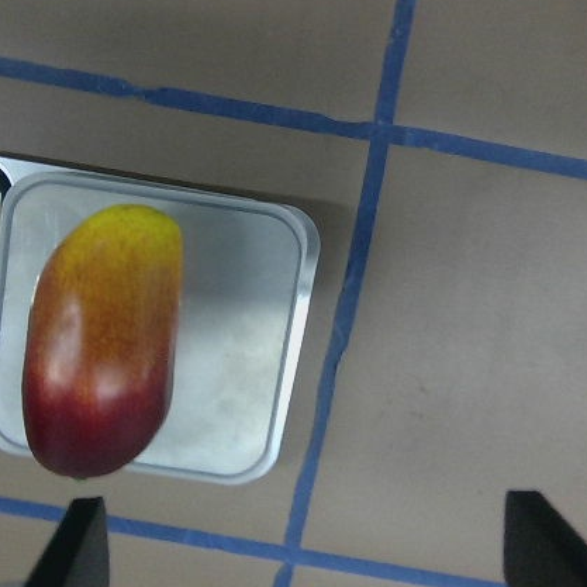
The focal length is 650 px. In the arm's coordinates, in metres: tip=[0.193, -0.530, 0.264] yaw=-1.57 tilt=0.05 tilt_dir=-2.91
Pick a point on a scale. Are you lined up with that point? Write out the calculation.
Scale: pixel (244, 358)
Where the gripper would land: (269, 328)
Error right in the image ≈ -0.014 m
Error up in the image ≈ -0.016 m
Image right, in the arm's axes = (cos(yaw), sin(yaw)) = (cos(-1.57), sin(-1.57)) = (0.001, -1.000)
Image up, in the arm's axes = (-sin(yaw), cos(yaw)) = (1.000, 0.001)
Move = error right * image right + error up * image up = -0.014 * (0.001, -1.000) + (-0.016) * (1.000, 0.001) = (-0.016, 0.014) m
New position = tip + move = (0.193, -0.530) + (-0.016, 0.014) = (0.177, -0.516) m
Distance to move = sqrt((-0.016)^2 + 0.014^2) = 0.021 m
Lined up (within 0.02 m)? 0.021 >= 0.02, so no
